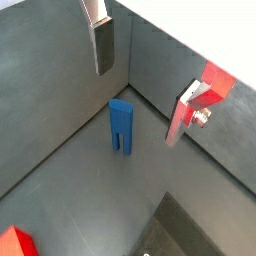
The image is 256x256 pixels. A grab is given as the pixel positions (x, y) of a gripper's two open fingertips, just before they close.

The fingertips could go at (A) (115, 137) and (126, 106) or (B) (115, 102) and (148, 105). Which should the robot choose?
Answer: A

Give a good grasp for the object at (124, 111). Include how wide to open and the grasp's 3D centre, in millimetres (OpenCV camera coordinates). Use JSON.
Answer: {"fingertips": [[104, 120], [138, 126]], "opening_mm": 61, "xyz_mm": [-7, -7, 274]}

